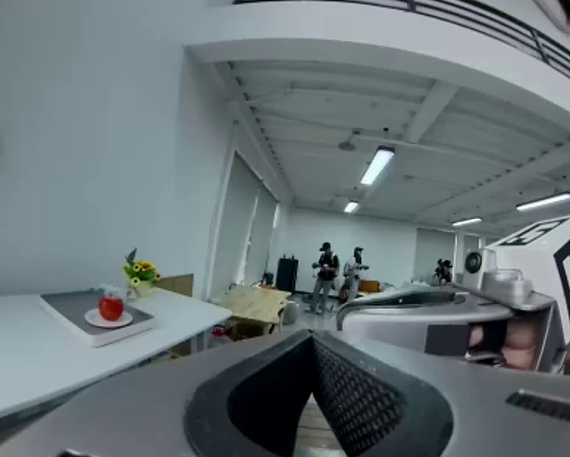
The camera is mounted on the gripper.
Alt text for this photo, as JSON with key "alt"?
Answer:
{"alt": "Wide-angle view from a gripper in a white-walled room, with a table at the left and people standing in the background"}
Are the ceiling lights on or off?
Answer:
Switched on
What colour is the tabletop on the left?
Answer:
The tabletop on the left is white.
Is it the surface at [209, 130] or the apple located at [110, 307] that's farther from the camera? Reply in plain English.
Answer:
The surface at [209, 130] is deeper.
